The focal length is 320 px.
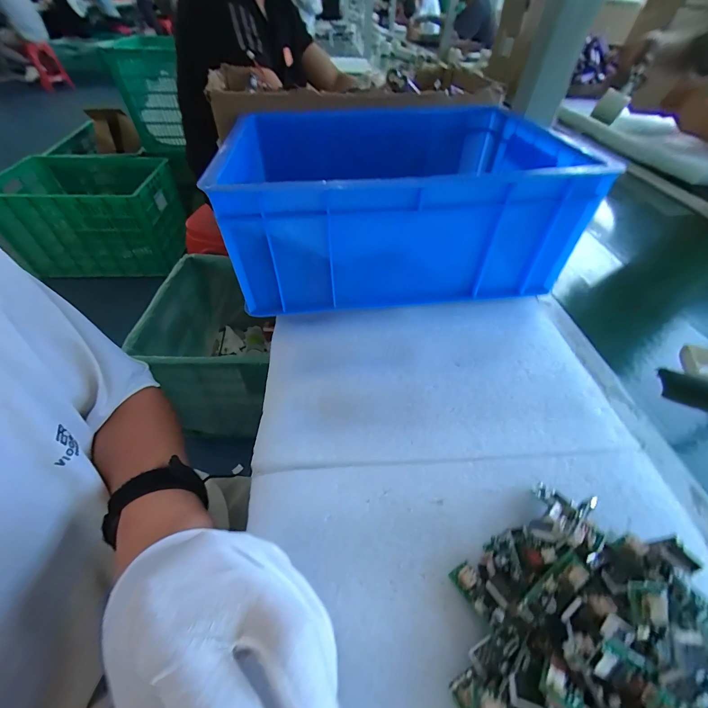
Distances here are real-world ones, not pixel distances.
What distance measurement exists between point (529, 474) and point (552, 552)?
5.7 cm

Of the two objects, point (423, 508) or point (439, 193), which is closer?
point (423, 508)

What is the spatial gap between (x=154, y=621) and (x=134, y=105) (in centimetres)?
240.0

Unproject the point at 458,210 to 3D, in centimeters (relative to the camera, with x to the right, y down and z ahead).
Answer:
(8.6, -11.8, 26.2)

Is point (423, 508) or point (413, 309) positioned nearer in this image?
point (423, 508)

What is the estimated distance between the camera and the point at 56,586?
0.21 metres

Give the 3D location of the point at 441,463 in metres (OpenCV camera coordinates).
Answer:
(0.060, 0.075, 0.217)

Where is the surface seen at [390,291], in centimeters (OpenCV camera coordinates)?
(3.7, -6.3, 32.0)

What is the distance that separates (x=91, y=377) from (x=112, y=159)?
2.15 metres

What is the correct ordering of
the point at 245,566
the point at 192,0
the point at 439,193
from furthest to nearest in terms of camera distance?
the point at 192,0 > the point at 439,193 > the point at 245,566

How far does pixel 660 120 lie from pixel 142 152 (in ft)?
7.54

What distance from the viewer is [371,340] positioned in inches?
11.83

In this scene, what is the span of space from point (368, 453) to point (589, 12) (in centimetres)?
49.9

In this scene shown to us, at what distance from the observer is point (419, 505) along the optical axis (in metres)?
0.20

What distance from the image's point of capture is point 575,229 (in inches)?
11.24

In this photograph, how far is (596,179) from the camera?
254mm

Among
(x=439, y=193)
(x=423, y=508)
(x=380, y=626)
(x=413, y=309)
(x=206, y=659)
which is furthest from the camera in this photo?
(x=413, y=309)

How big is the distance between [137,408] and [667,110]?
1295mm

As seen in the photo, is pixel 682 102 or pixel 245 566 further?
pixel 682 102

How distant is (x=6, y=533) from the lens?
18.1 centimetres

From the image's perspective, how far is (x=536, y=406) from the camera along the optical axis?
250 mm

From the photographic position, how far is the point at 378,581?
0.17 meters

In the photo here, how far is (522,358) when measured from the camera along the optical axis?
0.931 ft
